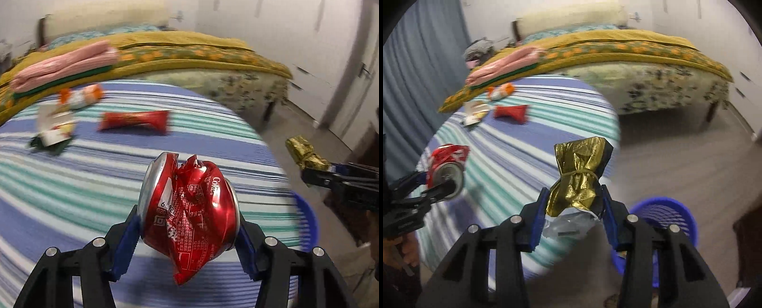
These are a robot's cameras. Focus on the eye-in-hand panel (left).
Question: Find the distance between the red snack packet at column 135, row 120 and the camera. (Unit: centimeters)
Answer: about 26.7cm

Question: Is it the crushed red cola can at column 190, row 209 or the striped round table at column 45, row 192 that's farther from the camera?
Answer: the striped round table

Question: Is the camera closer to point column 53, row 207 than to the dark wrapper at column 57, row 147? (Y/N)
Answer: Y

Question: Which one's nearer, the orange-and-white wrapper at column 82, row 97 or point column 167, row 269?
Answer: point column 167, row 269

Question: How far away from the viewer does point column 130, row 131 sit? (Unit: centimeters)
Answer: about 27.8cm

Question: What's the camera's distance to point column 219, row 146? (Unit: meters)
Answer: about 0.283m

